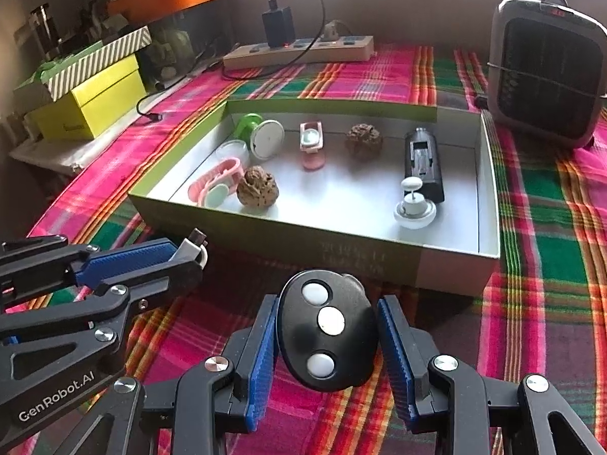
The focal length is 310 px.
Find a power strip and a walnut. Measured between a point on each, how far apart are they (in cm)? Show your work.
Power strip: at (350, 48), depth: about 41.6 cm
Walnut: at (256, 190), depth: about 19.9 cm
Gap in the image plane: about 25.6 cm
Depth gap = 41.6 - 19.9 = 21.7 cm
Distance = sqrt(gap in the image plane^2 + depth gap^2) = sqrt(25.6^2 + 21.7^2) = 33.6 cm
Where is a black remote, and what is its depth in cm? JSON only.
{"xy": [324, 323], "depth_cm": 10.8}
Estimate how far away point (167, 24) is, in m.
0.47
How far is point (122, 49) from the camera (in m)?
0.39
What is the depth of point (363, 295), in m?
0.12
